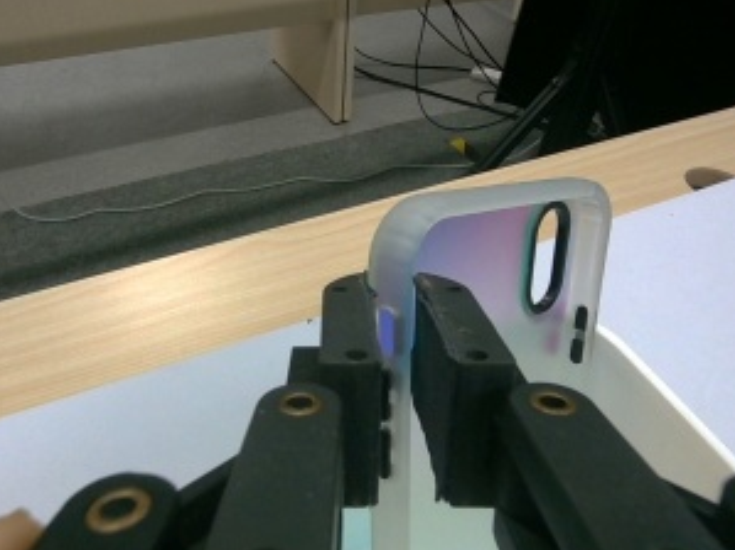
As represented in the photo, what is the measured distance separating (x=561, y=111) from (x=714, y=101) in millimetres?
353

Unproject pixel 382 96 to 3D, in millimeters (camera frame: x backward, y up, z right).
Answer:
(-1872, 623, 50)

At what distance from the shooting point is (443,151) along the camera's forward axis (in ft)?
5.423

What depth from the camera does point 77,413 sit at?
22.4 centimetres

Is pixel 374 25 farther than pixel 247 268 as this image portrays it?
Yes

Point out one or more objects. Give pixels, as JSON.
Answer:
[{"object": "translucent phone case", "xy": [514, 283]}]

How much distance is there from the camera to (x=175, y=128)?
166.1cm

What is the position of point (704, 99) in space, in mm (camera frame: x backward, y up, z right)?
(-1195, 386, 738)

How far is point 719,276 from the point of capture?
31.7 centimetres

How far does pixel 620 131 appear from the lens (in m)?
1.386

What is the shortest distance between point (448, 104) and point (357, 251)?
165.2cm

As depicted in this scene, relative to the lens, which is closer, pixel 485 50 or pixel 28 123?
pixel 28 123

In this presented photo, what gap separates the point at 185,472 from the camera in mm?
209

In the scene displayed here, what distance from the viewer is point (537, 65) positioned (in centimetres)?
143.0

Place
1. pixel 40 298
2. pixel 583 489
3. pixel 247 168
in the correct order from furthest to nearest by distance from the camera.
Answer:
pixel 247 168 > pixel 40 298 > pixel 583 489

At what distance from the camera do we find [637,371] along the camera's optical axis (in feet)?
0.407

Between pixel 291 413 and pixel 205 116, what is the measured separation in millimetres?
1824

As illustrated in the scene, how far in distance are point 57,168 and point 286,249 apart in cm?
142.6
